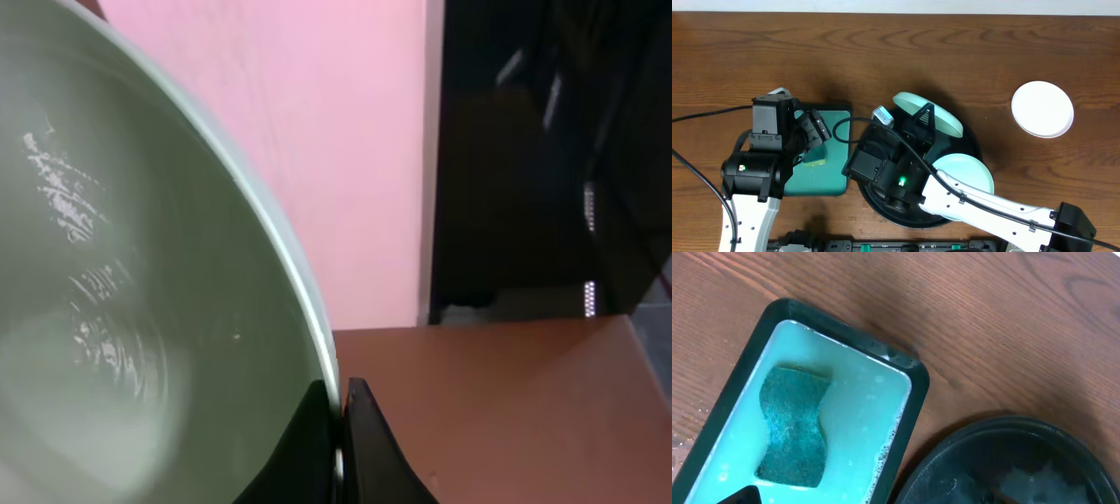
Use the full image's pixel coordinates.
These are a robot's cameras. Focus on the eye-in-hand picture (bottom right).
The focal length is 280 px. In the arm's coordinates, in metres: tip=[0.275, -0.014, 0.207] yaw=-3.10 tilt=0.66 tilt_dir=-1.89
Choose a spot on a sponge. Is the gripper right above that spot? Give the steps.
Sponge: at (795, 428)
Where the gripper would land: (819, 464)
Error right in the image ≈ -0.027 m
Error up in the image ≈ 0.036 m
Image right, in the arm's axes = (cos(yaw), sin(yaw)) = (cos(-3.10), sin(-3.10)) = (-0.999, -0.042)
Image up, in the arm's axes = (-sin(yaw), cos(yaw)) = (0.042, -0.999)
Move = error right * image right + error up * image up = -0.027 * (-0.999, -0.042) + 0.036 * (0.042, -0.999) = (0.028, -0.035) m
Goal = tip + move = (0.275, -0.014) + (0.028, -0.035) = (0.303, -0.049) m
Length of the move = sqrt(0.028^2 + (-0.035)^2) = 0.045 m
Lined up (within 0.02 m)? 0.045 >= 0.02, so no
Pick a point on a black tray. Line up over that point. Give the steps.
Black tray: at (945, 489)
Where the gripper would land: (819, 464)
Error right in the image ≈ 0.152 m
Error up in the image ≈ -0.031 m
Image right, in the arm's axes = (cos(yaw), sin(yaw)) = (cos(-3.10), sin(-3.10)) = (-0.999, -0.042)
Image up, in the arm's axes = (-sin(yaw), cos(yaw)) = (0.042, -0.999)
Move = error right * image right + error up * image up = 0.152 * (-0.999, -0.042) + (-0.031) * (0.042, -0.999) = (-0.153, 0.025) m
Goal = tip + move = (0.275, -0.014) + (-0.153, 0.025) = (0.122, 0.011) m
Length of the move = sqrt((-0.153)^2 + 0.025^2) = 0.155 m
Lined up before the move (within 0.02 m)? 0.155 >= 0.02, so no
